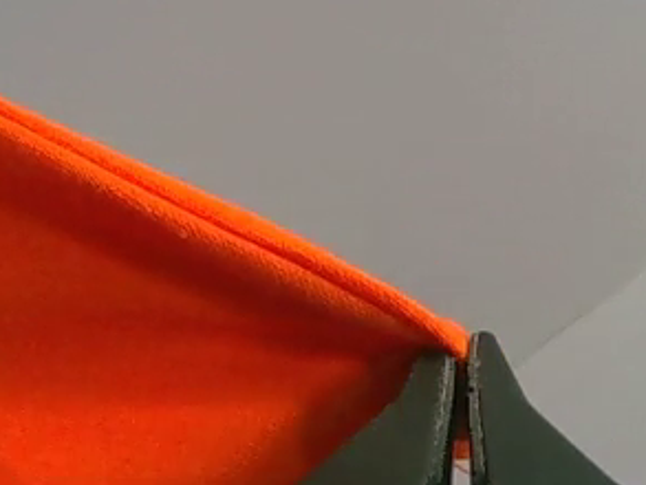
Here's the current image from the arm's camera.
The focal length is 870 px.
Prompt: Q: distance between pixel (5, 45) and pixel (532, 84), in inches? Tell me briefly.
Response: Taking depth into account, pixel (5, 45) and pixel (532, 84) are 14.9 inches apart.

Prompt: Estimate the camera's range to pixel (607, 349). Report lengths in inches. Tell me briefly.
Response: Pixel (607, 349) appears at a camera distance of 25.9 inches.

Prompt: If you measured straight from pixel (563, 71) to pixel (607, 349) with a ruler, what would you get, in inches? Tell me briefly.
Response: The segment joining pixel (563, 71) and pixel (607, 349) has a length of 8.7 inches.

